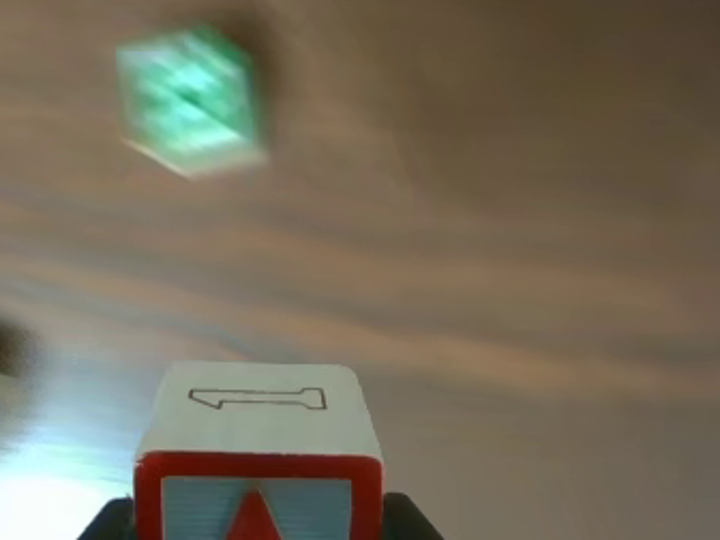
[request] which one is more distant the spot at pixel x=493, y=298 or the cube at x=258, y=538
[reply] the spot at pixel x=493, y=298
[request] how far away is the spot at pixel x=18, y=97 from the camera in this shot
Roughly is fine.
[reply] 22 cm
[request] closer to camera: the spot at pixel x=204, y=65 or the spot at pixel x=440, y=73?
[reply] the spot at pixel x=204, y=65
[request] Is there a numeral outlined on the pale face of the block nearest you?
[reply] Yes, there is.
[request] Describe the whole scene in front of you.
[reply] I'm looking at a brown surface with wood-like streaks, blurred as if by motion. A block with a white face and a red-bordered face is at the bottom between my dark gripper fingers, and a blurry green and white object sits at the upper left. There's a bright glare in the lower left corner.
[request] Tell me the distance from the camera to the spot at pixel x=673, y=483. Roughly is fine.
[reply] 25 cm
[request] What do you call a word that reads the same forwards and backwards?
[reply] It's called a palindrome.
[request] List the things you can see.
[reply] I can see a white and red block, a blurry green and white cube-like object, my dark gripper fingers, a dark blurry shape at the left edge and a brown surface.
